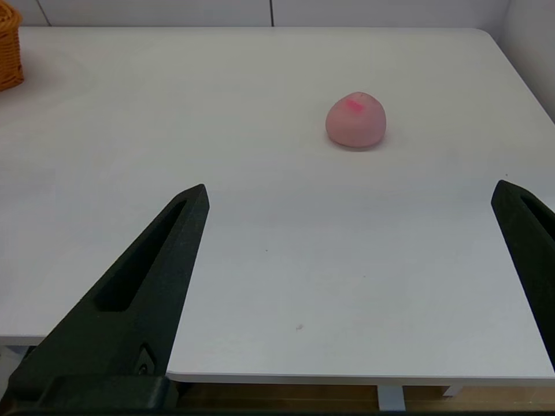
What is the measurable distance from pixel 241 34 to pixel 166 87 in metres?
0.183

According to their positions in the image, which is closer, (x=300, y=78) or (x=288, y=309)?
(x=288, y=309)

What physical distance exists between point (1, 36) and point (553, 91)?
67.0cm

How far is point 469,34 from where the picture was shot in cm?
56.6

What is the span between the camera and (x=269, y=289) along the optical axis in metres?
0.280

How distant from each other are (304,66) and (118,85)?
25.1 cm

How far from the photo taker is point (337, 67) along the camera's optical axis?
515 millimetres

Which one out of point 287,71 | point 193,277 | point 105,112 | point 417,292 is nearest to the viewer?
point 417,292

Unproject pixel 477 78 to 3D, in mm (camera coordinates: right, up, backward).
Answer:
(267, 172, -471)

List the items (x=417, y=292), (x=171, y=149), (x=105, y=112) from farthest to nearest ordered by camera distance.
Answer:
(x=105, y=112), (x=171, y=149), (x=417, y=292)

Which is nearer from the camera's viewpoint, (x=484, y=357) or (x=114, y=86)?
(x=484, y=357)

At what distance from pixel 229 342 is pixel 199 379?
2.9 cm

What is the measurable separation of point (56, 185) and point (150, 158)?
8.8cm

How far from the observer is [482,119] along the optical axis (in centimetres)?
40.9

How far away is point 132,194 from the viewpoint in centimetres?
36.5

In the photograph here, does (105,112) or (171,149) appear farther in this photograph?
(105,112)

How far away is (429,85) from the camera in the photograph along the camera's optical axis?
46.6 centimetres

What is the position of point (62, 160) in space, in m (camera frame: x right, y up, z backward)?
(-0.221, 0.049, -0.409)

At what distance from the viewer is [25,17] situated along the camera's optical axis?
656 millimetres

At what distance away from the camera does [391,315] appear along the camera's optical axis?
0.256m

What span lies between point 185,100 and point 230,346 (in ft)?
1.085

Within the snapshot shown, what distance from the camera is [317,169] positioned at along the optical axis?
1.208 feet

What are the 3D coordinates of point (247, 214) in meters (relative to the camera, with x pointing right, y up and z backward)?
(-0.026, -0.006, -0.334)
